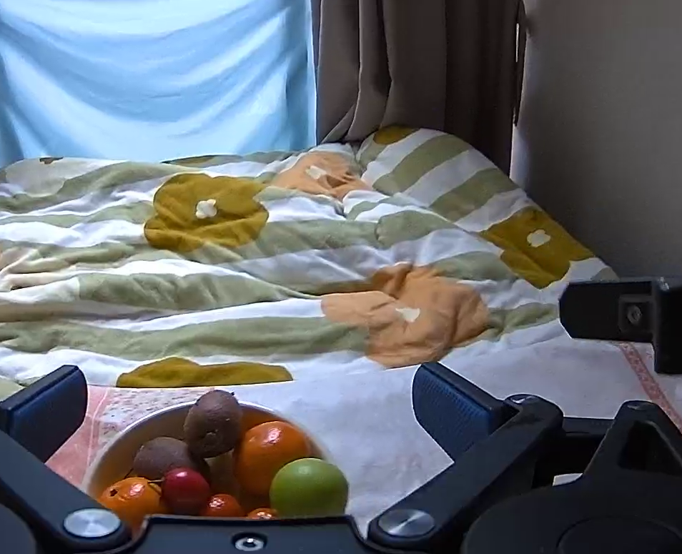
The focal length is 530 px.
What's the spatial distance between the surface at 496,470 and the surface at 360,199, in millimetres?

1138 mm

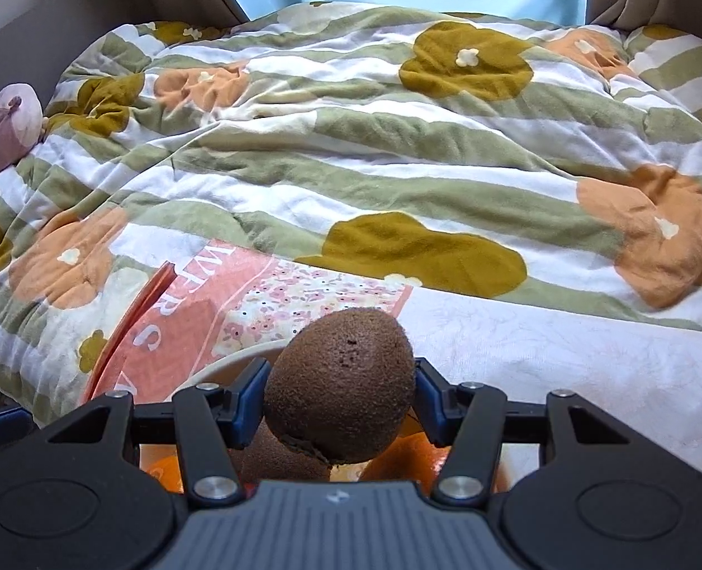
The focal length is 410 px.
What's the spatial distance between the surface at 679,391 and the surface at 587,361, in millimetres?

68 mm

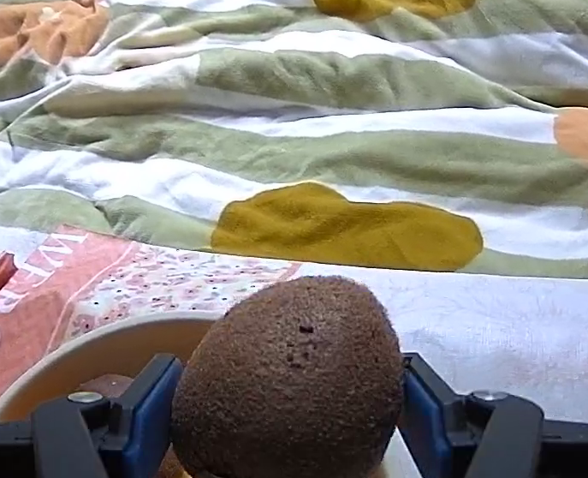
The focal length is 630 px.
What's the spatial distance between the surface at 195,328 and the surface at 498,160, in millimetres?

397 mm

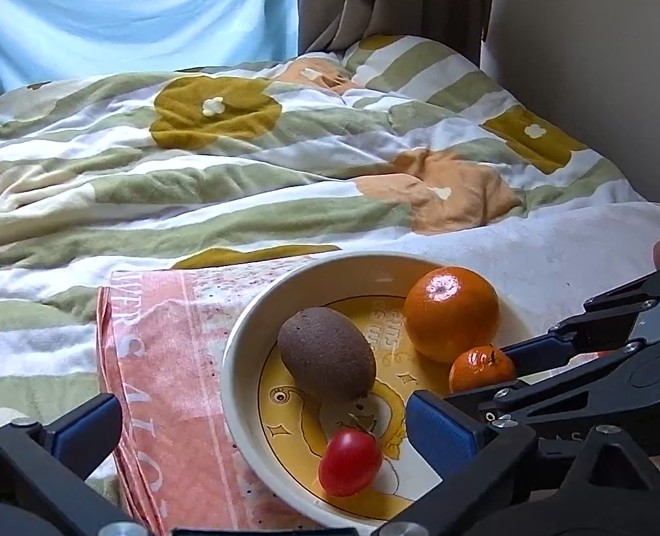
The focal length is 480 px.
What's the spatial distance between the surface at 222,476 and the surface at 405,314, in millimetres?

144 mm

